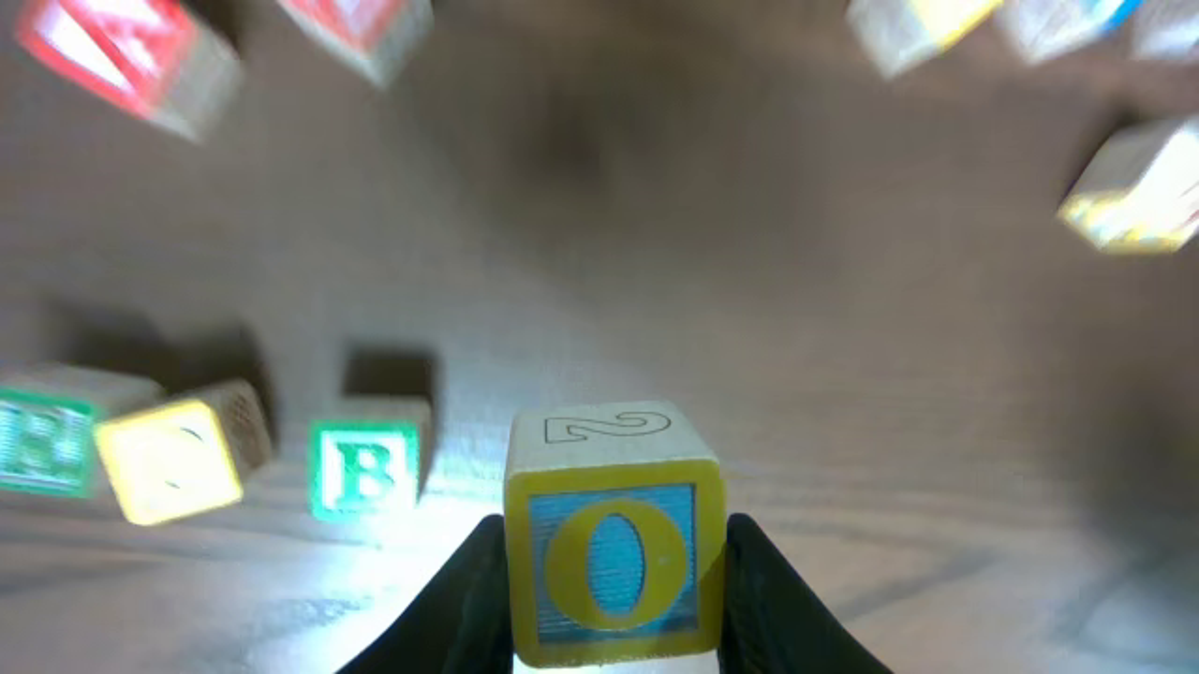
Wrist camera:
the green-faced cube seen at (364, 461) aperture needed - 1.2 in.
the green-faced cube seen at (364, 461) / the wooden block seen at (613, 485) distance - 4.7 in.
